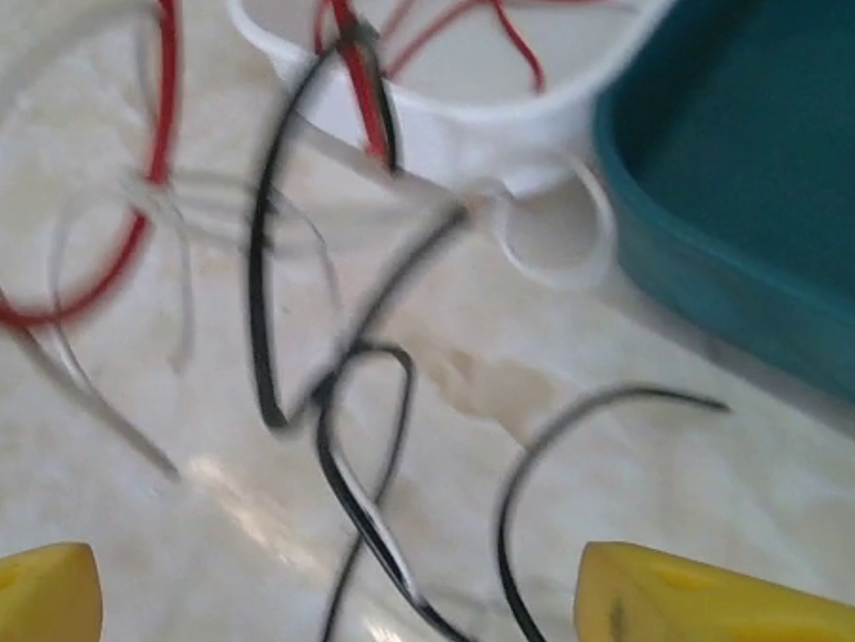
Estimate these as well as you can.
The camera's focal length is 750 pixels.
Question: Calculate the gripper-frame translation, excluding approach, that aligns the gripper with the white tray at (475,120). I need it in millimeters.
Answer: right: 44, then up: 21

Question: Does the teal tray at (772,128) lie closer than 470 mm to the tips of the claw? (Y/N)
Answer: Y

Question: How far past the fingertips, in the pointing direction, is the white tray at (475,120)? I need it in millimeters.
Answer: 165

